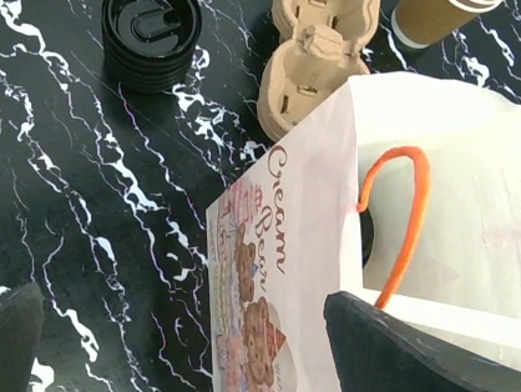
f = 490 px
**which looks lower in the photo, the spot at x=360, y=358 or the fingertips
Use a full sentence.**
The spot at x=360, y=358 is lower in the photo.

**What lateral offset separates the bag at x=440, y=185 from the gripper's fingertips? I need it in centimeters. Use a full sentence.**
Seen from the wrist camera, the bag at x=440, y=185 is offset from the fingertips by 16.8 cm to the right.

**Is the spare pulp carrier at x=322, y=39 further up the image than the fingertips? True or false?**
True.

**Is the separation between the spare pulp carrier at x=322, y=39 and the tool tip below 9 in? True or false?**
False

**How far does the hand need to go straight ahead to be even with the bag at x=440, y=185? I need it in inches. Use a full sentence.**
The fingertips would draw even with the bag at x=440, y=185 after a forward move of 6.2 in.

